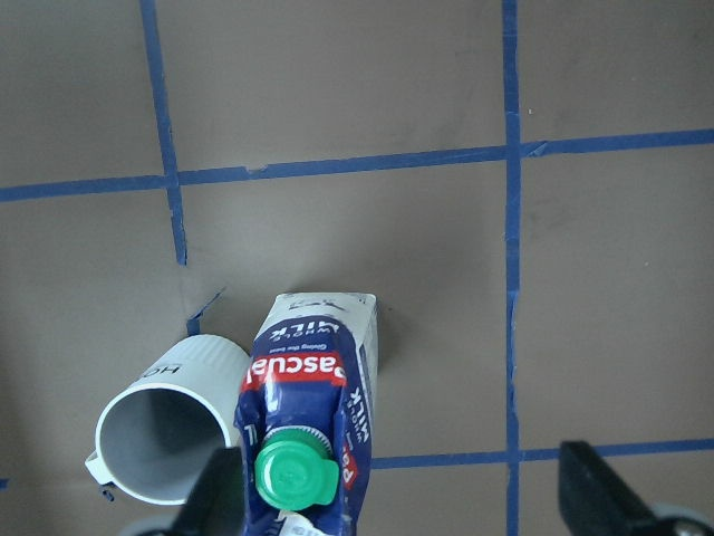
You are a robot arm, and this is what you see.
### How far does the green cap near (296, 477) sit to either side of the jaws?
With respect to the gripper tips, the lateral displacement of the green cap near (296, 477) is 37 millimetres left.

### How far does the cup near (160, 430) sit to either side of the jaws?
With respect to the gripper tips, the lateral displacement of the cup near (160, 430) is 157 millimetres left.

### How far in front of the end effector tip, along its axis, is the green cap near (296, 477)?
In the gripper's forward direction, the gap from the tips to the green cap near (296, 477) measures 43 millimetres.

### How far off is the cup near (160, 430) from whoever took this picture?
The z-distance from the camera to the cup near (160, 430) is 376 millimetres.

